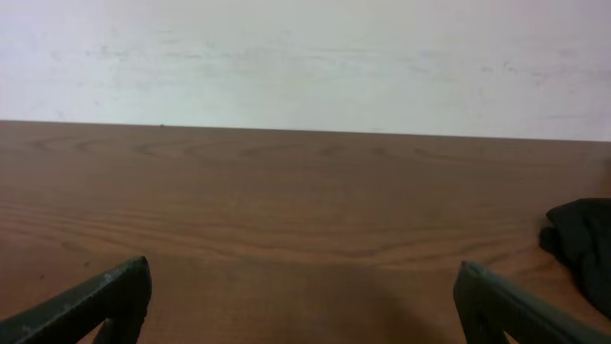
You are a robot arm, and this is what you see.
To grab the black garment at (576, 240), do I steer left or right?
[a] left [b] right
[b]

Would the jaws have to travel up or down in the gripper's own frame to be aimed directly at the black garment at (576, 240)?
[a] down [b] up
[a]

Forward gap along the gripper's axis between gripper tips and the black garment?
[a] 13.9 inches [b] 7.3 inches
[b]

